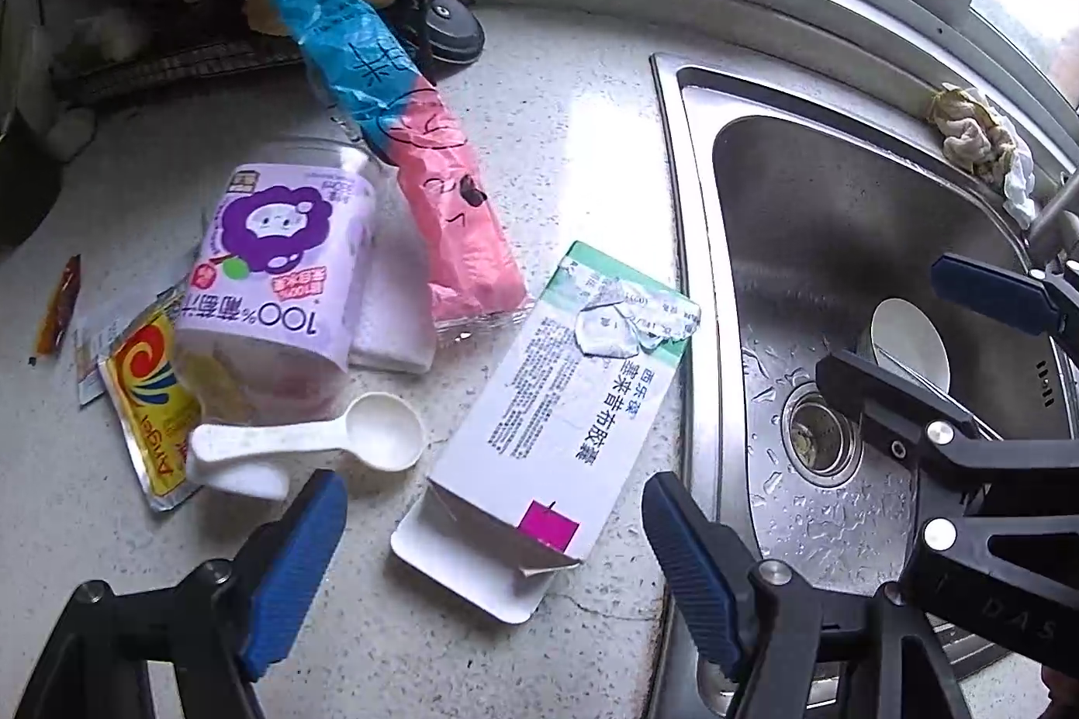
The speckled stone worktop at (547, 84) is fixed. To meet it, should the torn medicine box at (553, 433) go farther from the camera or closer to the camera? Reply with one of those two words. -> farther
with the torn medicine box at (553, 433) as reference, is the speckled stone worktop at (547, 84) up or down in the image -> up
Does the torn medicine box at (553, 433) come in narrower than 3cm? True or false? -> false
